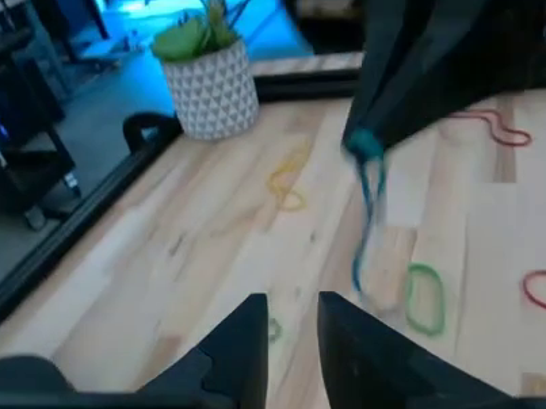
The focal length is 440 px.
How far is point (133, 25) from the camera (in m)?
4.471
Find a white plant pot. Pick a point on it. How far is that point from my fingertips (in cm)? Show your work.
Where the fingertips would meet: pixel (296, 312), depth ≈ 11.0 cm
White plant pot: pixel (213, 88), depth ≈ 64.0 cm
Forward = object depth − fingertip depth = 64.0 − 11.0 = 53.0 cm
Right of the fingertips ≈ -7.2 cm
Down from the fingertips ≈ -23.4 cm
Total distance = √(forward² + right² + down²) = √(53.0² + (-7.2)² + (-23.4)²) = 58.4 cm
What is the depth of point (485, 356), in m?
0.321
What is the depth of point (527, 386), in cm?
29.8
